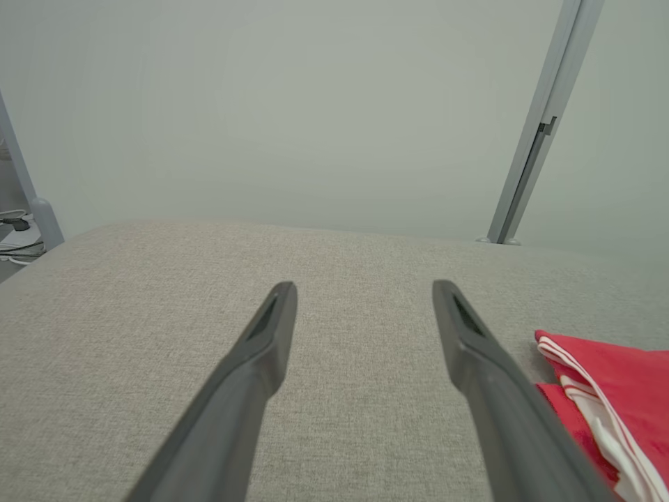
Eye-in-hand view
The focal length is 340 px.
(1) I need to know which is nearer the camera, the spot at pixel <209, 301> or the spot at pixel <583, 94>.
Solution: The spot at pixel <209, 301>
(2) What depth does the camera see the spot at pixel <352, 22> at?
Solution: 56.4 cm
(3) Which is farther out, the spot at pixel <661, 176> or the spot at pixel <371, 349>?
Solution: The spot at pixel <661, 176>
(4) Looking at this photo, what's the depth of the spot at pixel <167, 187>?
Solution: 73.5 cm
